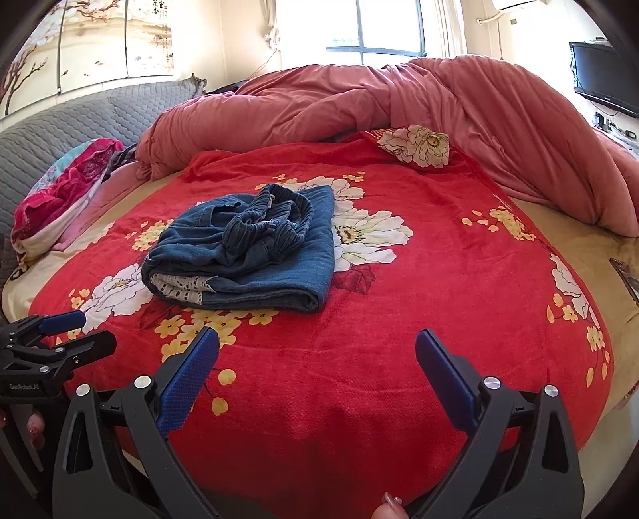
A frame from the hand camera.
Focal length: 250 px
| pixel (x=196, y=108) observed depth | 61.8 cm |
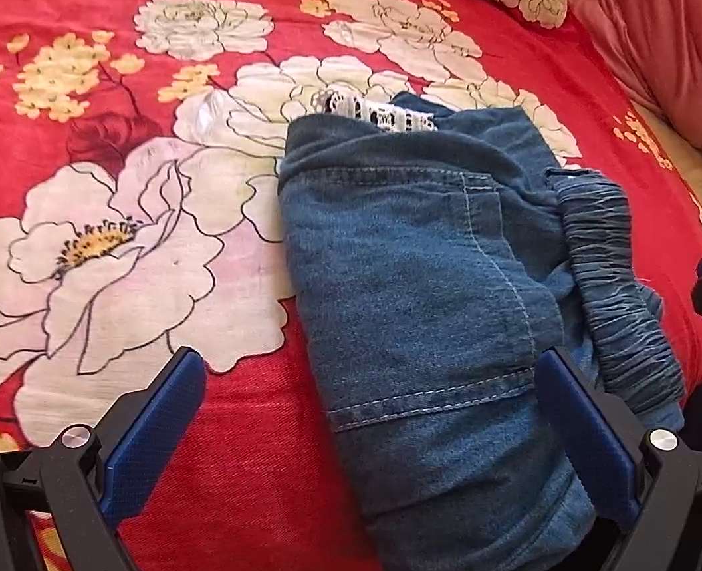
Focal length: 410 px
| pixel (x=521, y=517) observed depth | 9.7 cm |
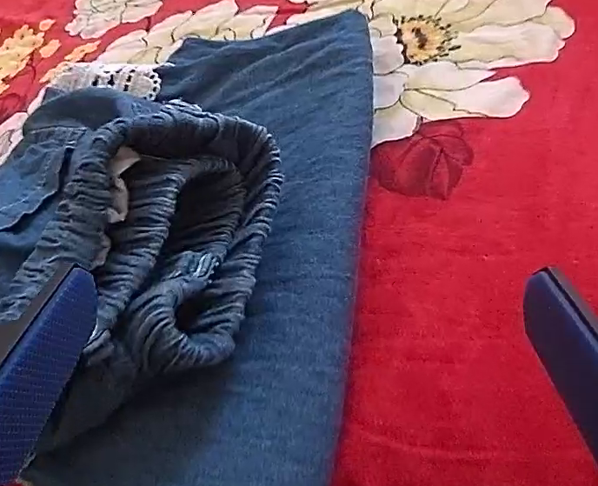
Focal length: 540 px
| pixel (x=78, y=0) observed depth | 40.3 cm |
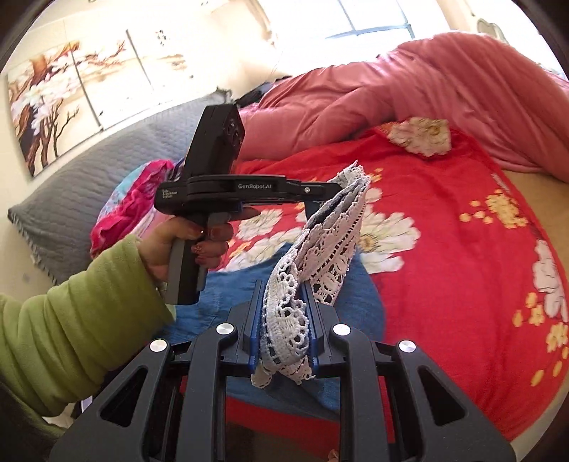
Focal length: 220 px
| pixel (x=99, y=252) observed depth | 58.8 cm |
